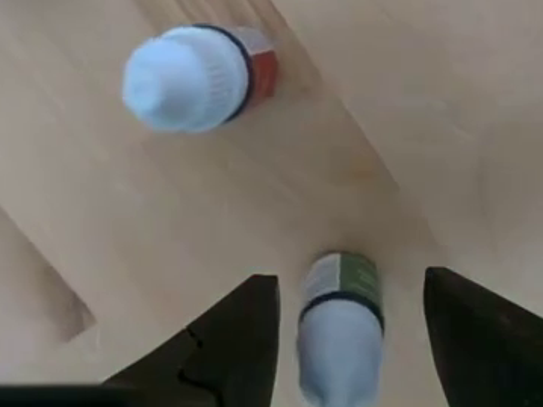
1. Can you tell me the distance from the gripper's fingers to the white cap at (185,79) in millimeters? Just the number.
58
